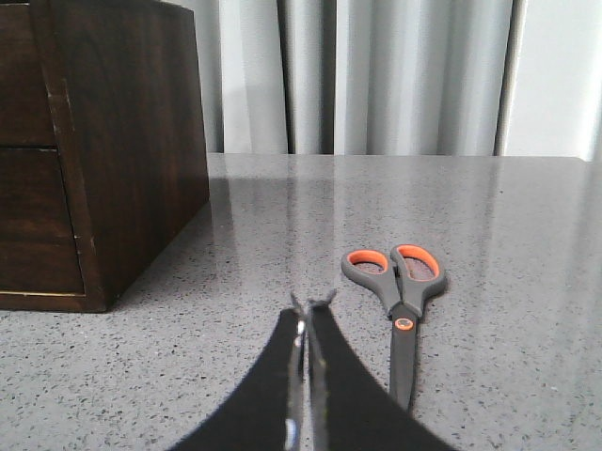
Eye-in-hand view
### Can the camera see the scissors right now?
Yes.

### How far back from the lens is the surface at (301, 89), in cm? Reply in plain English.
Somewhere near 72.4 cm.

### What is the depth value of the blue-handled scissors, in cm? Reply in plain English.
I don't see the blue-handled scissors anywhere in the frame.

